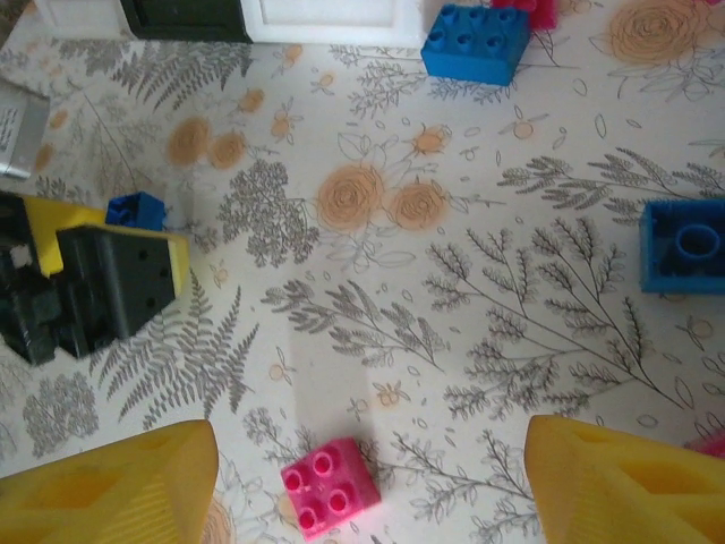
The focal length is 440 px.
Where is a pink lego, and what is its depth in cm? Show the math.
Pixel: (331, 487)
Edge pixels: (294, 503), (366, 467)
Size in the image = √((366 - 294)² + (503 - 467)²) = 80 px
Physical size ≈ 3.4 cm
Distance = focal length × physical size / size in the image = 440 × 3.4 / 80 = 18.7 cm
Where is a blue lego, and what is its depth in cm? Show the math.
Pixel: (474, 44)
Edge pixels: (428, 35), (523, 49)
Size in the image = √((523 - 428)² + (49 - 35)²) = 96 px
Physical size ≈ 5.0 cm
Distance = focal length × physical size / size in the image = 440 × 5.0 / 96 = 22.9 cm
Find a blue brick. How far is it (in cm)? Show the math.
Pixel: (139, 210)
Edge pixels: (107, 205), (164, 213)
Size in the image = √((164 - 107)² + (213 - 205)²) = 58 px
Physical size ≈ 3.8 cm
Distance = focal length × physical size / size in the image = 440 × 3.8 / 58 = 28.8 cm
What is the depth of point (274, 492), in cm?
21.6
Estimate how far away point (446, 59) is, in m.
0.23
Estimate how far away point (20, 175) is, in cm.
20.7
